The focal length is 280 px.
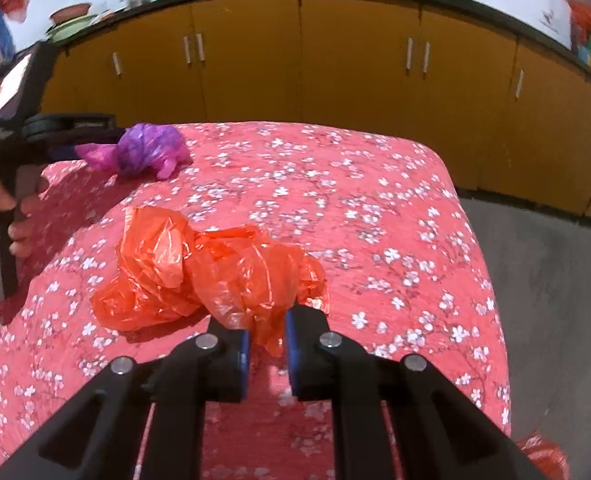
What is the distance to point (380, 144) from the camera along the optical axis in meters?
0.295

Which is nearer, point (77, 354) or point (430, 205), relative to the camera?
point (77, 354)

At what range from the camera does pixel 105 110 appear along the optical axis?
1.007m

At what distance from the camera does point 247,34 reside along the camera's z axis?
72.5cm

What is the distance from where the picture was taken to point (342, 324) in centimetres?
15.3

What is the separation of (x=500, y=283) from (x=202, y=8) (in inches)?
54.29

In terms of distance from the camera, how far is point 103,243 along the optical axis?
19.1cm

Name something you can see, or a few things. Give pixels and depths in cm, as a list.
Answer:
- crinkly orange plastic bag (197, 278): 10.8 cm
- floral red tablecloth (360, 206): 22.3 cm

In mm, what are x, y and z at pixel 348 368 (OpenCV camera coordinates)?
(15, 36, 70)

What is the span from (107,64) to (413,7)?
4.067 ft

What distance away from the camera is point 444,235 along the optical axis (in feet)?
0.661

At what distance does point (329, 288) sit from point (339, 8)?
0.870 metres

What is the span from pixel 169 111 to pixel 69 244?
1.016m

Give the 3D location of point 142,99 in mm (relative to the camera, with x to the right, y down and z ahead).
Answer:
(-654, -604, 951)

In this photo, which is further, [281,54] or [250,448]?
[281,54]

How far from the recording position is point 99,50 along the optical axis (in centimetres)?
77.0

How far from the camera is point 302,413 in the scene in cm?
11.8

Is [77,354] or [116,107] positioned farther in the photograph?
[116,107]
